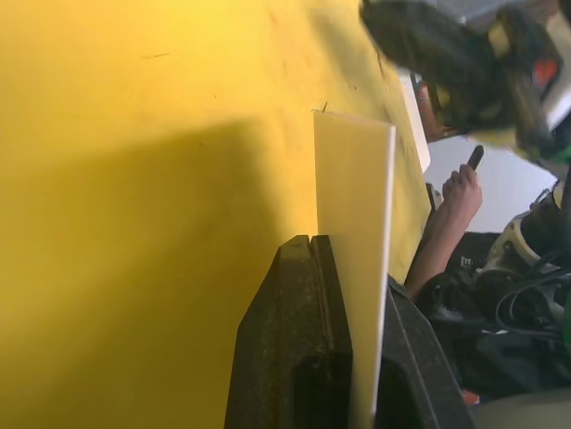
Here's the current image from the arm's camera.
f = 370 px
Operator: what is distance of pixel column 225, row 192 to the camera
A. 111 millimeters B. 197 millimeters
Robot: A
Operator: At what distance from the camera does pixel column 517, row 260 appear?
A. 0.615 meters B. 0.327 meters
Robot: B
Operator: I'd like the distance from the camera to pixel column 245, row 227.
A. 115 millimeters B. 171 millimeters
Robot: A
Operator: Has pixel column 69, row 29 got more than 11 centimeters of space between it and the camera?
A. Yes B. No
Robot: B
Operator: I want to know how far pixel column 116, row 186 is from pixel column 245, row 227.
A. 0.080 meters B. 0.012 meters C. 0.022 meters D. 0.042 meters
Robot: D
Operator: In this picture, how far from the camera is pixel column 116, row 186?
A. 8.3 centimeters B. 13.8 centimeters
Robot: A
